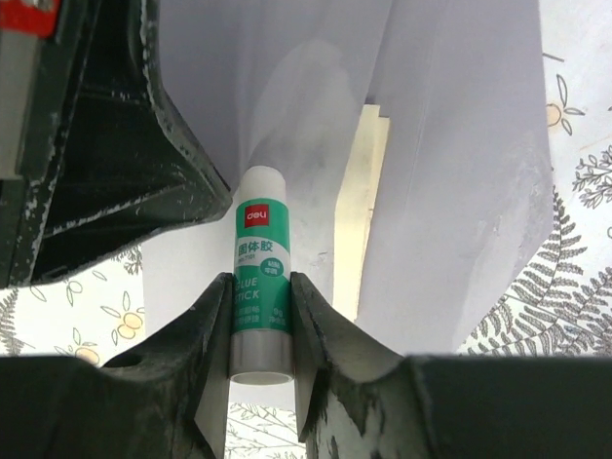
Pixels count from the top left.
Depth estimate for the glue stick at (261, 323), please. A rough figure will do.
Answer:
The glue stick at (261, 323) sits about 12 centimeters away.
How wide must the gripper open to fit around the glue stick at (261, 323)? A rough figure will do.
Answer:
2 centimeters wide.
